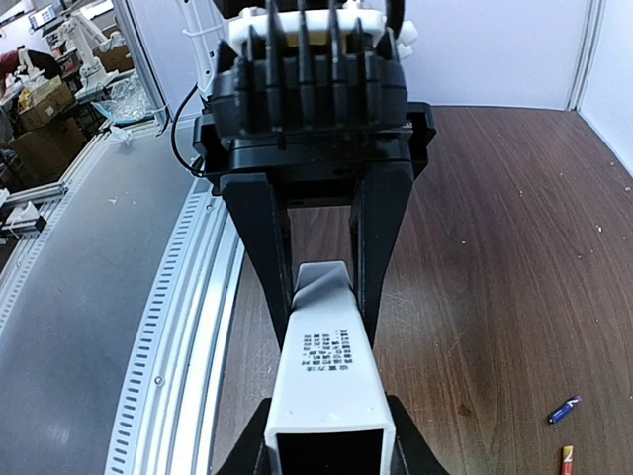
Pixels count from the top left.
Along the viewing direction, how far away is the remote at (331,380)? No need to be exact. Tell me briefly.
Depth: 0.08 m.
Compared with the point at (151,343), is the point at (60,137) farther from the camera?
yes
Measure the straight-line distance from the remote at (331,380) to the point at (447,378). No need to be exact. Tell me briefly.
Just about 0.27 m.
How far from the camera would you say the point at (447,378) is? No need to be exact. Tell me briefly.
About 0.30 m.
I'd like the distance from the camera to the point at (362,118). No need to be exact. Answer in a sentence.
It's roughly 0.09 m from the lens.
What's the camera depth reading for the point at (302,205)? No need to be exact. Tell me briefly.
Close to 0.18 m.
